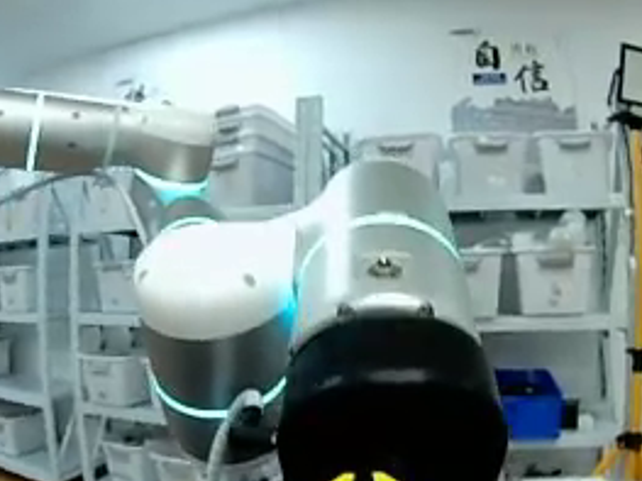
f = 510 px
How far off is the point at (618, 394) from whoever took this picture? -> 184.5 cm
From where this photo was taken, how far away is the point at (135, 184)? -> 64.3 cm
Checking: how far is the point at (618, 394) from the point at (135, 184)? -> 204.7 cm
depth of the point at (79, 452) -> 241.0 cm
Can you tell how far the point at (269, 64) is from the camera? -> 264.4 cm
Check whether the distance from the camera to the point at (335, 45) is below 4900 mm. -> Yes
